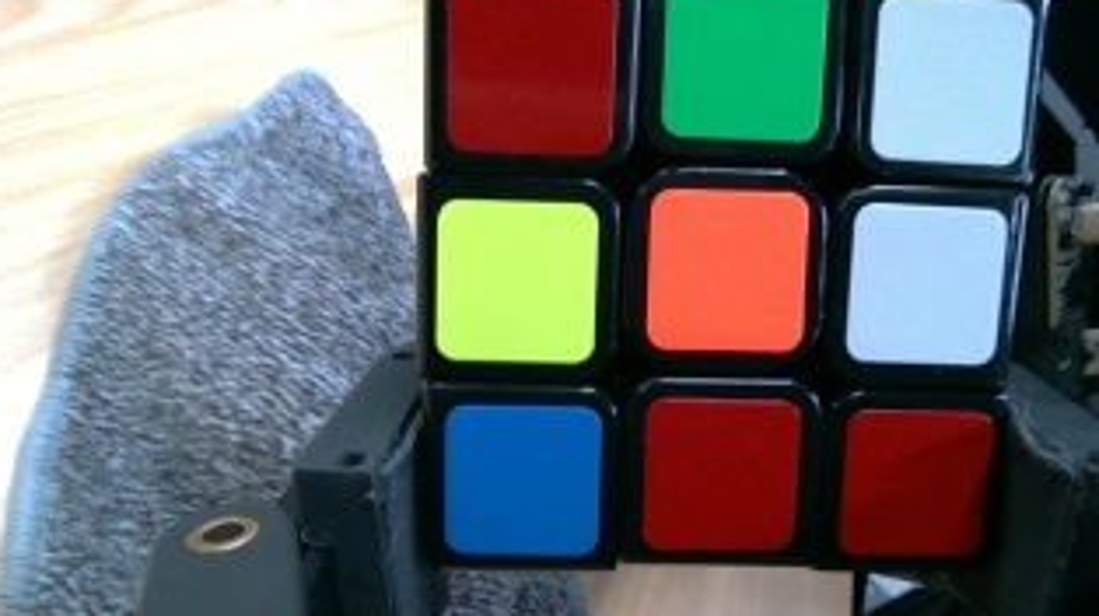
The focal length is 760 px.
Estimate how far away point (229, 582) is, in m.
0.064
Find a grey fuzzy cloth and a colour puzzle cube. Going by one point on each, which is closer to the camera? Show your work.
Grey fuzzy cloth: at (239, 302), depth: about 18.8 cm
Colour puzzle cube: at (726, 183), depth: about 7.8 cm
Comparison: 7.8 < 18.8
Closer to the camera: colour puzzle cube
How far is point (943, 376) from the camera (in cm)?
8.3
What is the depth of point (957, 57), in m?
0.077
